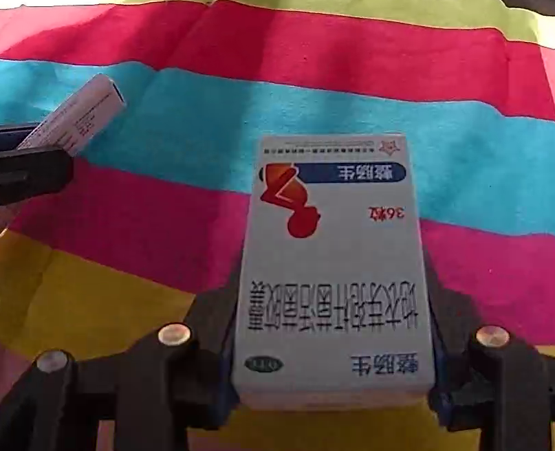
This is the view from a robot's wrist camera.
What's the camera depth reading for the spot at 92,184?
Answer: 16 centimetres
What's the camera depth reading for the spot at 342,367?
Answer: 8 centimetres
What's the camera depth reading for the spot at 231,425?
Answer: 11 centimetres
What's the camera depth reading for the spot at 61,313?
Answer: 13 centimetres
